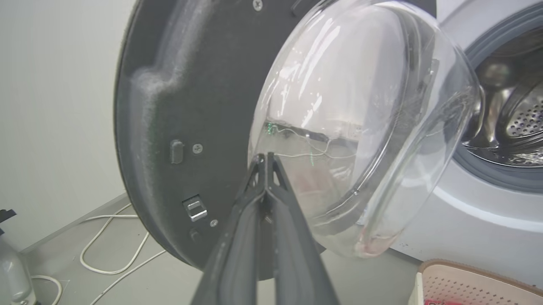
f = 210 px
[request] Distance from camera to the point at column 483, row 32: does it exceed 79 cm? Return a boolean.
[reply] false
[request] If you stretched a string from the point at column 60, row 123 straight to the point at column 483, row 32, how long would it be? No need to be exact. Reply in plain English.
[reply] The segment joining the point at column 60, row 123 and the point at column 483, row 32 has a length of 110 cm.
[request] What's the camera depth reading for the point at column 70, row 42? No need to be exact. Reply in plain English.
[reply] The estimated depth of the point at column 70, row 42 from the camera is 59 cm.
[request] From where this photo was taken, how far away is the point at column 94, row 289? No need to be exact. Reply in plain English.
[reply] The point at column 94, row 289 sits 57 cm from the camera.
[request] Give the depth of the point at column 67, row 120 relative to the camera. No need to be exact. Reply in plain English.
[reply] The depth of the point at column 67, row 120 is 66 cm.
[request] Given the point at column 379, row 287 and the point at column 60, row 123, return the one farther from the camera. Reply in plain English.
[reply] Between the point at column 379, row 287 and the point at column 60, row 123, the one lying at greater depth is the point at column 60, row 123.
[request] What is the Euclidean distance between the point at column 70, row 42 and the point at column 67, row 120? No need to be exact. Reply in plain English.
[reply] From the point at column 70, row 42 to the point at column 67, row 120 it is 24 cm.
